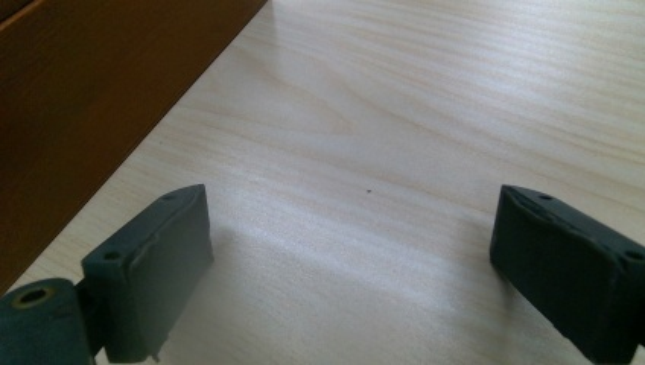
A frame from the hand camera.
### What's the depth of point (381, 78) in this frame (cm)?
15.0 centimeters

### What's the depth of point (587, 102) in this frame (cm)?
14.1 centimeters

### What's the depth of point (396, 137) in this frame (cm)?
13.4 centimeters

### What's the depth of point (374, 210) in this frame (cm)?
11.9 centimeters

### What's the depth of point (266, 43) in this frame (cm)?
16.3 centimeters

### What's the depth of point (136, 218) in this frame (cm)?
7.3 centimeters

